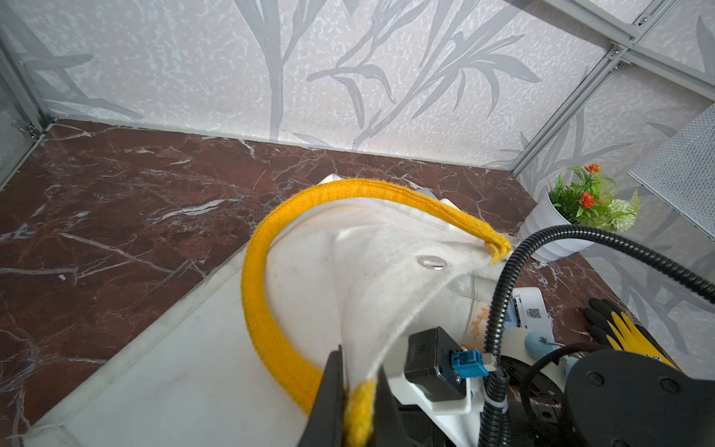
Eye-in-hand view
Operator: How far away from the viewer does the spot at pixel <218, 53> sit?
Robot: Relative to the camera, the spot at pixel <218, 53> sits at a depth of 17.5 inches.
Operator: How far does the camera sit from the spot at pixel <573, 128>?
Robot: The spot at pixel <573, 128> sits 29.1 inches from the camera.
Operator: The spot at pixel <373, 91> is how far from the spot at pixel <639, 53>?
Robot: Going straight from the spot at pixel <639, 53> to the spot at pixel <373, 91> covers 25.6 inches.
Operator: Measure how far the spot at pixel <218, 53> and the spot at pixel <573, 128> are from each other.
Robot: Measured in 3D, the distance from the spot at pixel <218, 53> to the spot at pixel <573, 128> is 36.8 inches.
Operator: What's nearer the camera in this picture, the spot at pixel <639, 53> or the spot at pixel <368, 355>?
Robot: The nearer to the camera, of the spot at pixel <639, 53> and the spot at pixel <368, 355>, is the spot at pixel <368, 355>.
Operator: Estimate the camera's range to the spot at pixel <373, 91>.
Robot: The spot at pixel <373, 91> has a depth from the camera of 22.5 inches.
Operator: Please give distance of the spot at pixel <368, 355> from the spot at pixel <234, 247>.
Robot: Going straight from the spot at pixel <368, 355> to the spot at pixel <234, 247> covers 13.4 inches.
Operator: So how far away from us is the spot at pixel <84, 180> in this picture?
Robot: From the viewpoint of this photo, the spot at pixel <84, 180> is 14.3 inches away.
